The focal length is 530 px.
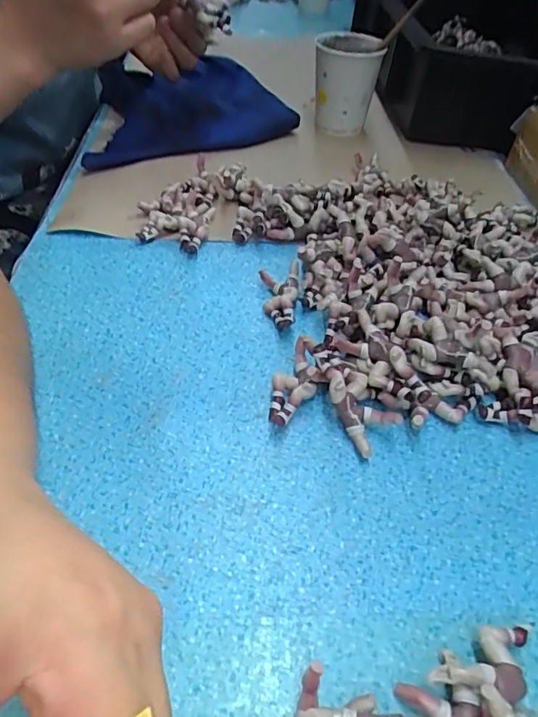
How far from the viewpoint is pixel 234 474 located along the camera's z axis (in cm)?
27.1

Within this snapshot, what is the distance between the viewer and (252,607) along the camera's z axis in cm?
22.5

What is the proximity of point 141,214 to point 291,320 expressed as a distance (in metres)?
0.182

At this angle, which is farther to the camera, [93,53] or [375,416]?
[93,53]

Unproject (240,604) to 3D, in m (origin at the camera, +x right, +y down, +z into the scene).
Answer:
(-0.012, 0.106, 0.226)

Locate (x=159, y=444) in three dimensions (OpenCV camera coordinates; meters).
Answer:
(-0.058, 0.046, 0.280)

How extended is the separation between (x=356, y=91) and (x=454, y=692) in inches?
22.26

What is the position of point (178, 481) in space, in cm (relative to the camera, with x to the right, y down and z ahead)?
(-4.6, 6.3, 26.7)

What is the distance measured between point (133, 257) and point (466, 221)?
0.866ft

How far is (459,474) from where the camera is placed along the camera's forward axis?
0.275 m

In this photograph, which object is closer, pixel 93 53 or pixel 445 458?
pixel 445 458

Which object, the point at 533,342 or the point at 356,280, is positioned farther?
the point at 356,280

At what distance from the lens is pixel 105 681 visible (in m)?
0.116

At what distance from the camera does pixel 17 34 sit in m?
0.394

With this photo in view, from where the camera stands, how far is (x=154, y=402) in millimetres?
301

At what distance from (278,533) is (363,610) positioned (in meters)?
0.050

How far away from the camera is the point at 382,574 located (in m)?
0.237

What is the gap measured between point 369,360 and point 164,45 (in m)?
0.443

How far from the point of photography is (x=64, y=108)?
0.572 m

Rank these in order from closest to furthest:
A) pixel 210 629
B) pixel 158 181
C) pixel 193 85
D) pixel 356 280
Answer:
pixel 210 629 < pixel 356 280 < pixel 158 181 < pixel 193 85

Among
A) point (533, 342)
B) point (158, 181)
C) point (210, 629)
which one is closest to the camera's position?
point (210, 629)

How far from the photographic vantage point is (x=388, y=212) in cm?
42.5

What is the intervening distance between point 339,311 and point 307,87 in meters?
0.479
